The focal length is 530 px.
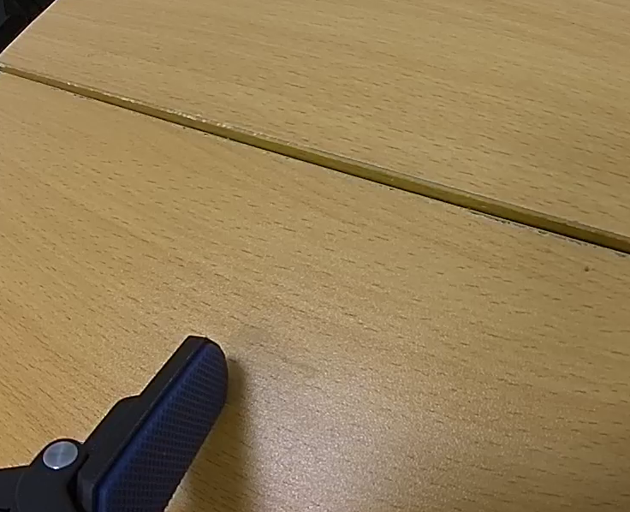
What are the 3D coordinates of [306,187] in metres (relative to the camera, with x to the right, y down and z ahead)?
(-0.002, -0.019, 0.147)

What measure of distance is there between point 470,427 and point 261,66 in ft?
0.446

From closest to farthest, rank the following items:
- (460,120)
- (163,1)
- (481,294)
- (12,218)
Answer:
(481,294)
(460,120)
(12,218)
(163,1)

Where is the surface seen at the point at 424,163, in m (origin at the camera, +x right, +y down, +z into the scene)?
(0.030, -0.026, 0.142)

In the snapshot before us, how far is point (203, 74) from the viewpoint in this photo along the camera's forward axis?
0.598 ft

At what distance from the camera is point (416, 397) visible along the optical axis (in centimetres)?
11.3

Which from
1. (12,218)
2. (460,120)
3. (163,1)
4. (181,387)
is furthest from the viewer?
(163,1)

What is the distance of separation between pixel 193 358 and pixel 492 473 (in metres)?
0.067

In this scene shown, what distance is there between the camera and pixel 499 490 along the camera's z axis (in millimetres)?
99

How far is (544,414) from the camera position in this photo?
0.342 feet

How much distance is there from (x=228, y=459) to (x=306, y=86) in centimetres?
11.6

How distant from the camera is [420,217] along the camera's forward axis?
0.135 meters

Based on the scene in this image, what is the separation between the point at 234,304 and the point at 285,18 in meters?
0.117

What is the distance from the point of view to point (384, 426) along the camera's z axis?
112 mm

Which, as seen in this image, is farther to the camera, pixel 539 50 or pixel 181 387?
pixel 539 50

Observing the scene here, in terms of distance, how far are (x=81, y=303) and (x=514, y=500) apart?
0.406ft

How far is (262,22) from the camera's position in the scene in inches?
7.54

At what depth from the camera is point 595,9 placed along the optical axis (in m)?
0.161

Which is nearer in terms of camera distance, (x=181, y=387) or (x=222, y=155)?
(x=181, y=387)

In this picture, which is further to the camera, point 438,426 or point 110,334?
point 110,334

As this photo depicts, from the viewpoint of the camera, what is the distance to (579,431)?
100mm

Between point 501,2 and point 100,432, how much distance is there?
0.187 meters

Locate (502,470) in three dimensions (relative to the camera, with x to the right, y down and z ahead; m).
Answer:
(0.037, 0.047, 0.101)
